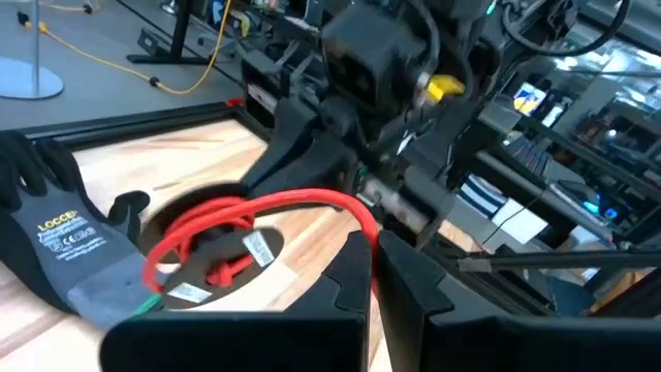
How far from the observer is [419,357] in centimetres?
6.1

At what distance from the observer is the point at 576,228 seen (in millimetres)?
805

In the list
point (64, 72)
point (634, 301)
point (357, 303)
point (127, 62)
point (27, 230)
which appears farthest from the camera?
point (127, 62)

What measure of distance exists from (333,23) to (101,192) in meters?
0.348

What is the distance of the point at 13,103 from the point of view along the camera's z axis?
1.580 meters

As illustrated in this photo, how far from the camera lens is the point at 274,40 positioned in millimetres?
3244

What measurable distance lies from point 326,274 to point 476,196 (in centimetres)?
324.2

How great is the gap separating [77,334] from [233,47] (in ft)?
11.476

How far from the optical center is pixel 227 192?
180 mm

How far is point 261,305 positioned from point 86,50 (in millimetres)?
2727

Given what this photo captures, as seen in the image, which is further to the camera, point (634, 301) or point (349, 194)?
point (634, 301)

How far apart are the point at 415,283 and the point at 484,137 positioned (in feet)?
2.905

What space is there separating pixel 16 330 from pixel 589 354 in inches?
14.00

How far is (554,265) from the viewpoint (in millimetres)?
498

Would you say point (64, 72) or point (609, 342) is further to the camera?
point (64, 72)

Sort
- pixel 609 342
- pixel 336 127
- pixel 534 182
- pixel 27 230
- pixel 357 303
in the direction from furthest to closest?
pixel 534 182 > pixel 27 230 > pixel 336 127 > pixel 357 303 > pixel 609 342

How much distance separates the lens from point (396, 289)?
0.074 m

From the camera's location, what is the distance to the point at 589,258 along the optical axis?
47.7 cm

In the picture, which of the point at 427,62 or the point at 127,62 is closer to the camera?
the point at 427,62

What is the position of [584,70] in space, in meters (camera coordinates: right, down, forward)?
(2.252, -1.065, 2.974)

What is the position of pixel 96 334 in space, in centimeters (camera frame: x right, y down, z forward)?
(-19.5, 11.9, 27.2)

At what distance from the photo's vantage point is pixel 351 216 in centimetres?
58.1

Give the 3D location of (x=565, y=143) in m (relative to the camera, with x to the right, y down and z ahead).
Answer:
(2.096, -0.417, 2.995)
